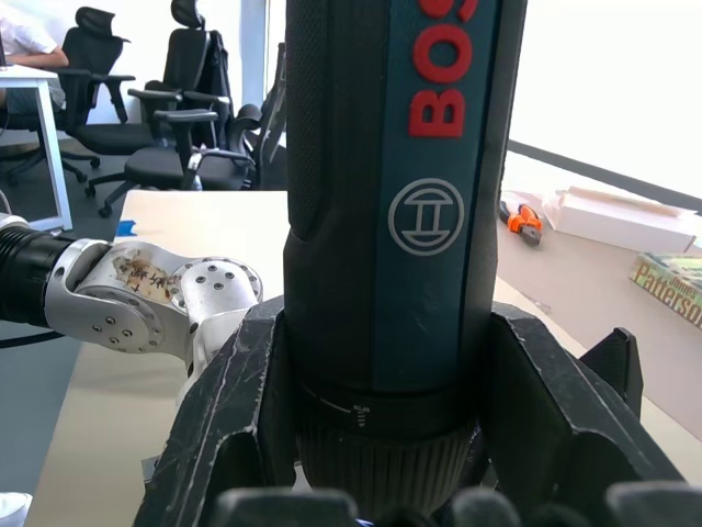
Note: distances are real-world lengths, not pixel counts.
[INFO] Euclidean distance pixel (398,129) to pixel (418,434): 5.2 cm
[INFO] Euclidean distance pixel (365,461) to pixel (391,58): 6.7 cm
[INFO] Euclidean distance pixel (365,336) to pixel (420,294): 1.1 cm
[INFO] pixel (418,434) depth estimate: 7.6 cm
[INFO] range to pixel (398,129): 6.1 cm
